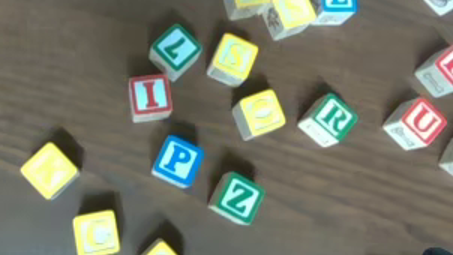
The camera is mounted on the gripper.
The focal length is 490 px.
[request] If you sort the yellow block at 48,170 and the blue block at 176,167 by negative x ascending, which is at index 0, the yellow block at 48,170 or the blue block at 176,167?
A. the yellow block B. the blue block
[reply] B.
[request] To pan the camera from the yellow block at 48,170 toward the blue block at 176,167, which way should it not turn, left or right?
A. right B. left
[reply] B.
